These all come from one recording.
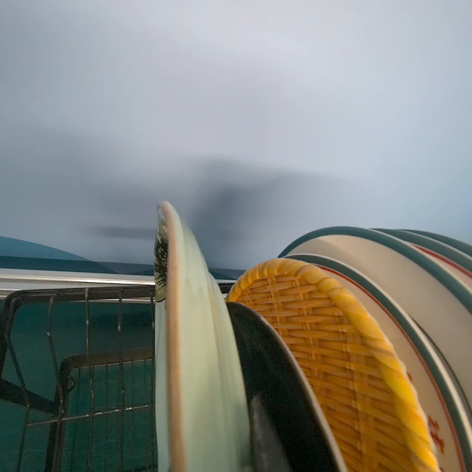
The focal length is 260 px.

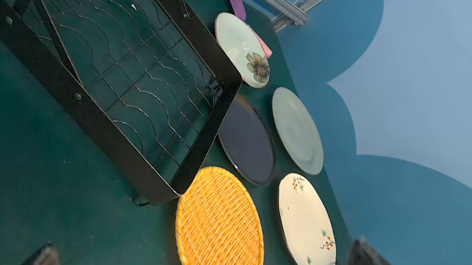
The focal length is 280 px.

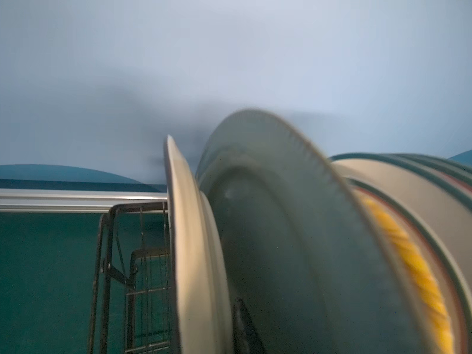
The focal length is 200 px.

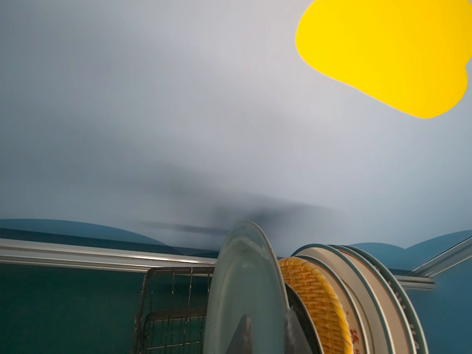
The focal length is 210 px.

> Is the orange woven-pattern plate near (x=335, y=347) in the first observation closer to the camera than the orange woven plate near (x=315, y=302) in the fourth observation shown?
Yes
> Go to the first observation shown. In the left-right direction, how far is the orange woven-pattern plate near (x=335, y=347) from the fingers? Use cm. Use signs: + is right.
+5
